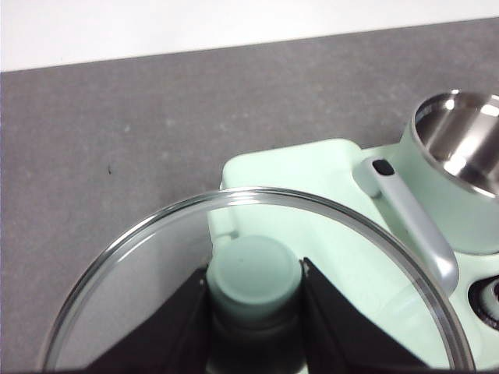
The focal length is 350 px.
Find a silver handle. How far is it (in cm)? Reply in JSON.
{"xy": [375, 175], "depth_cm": 33.7}
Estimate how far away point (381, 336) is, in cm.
7.5
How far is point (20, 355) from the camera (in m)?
0.334
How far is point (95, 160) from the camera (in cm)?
49.8
